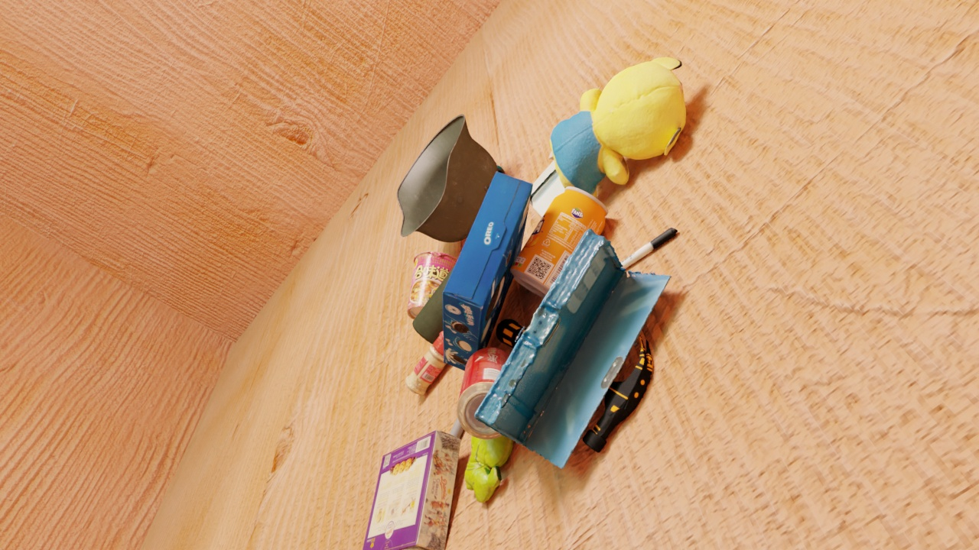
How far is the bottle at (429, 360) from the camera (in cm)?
112.6
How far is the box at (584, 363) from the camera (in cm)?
72.5
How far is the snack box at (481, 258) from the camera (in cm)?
96.8
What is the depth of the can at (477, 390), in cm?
84.7
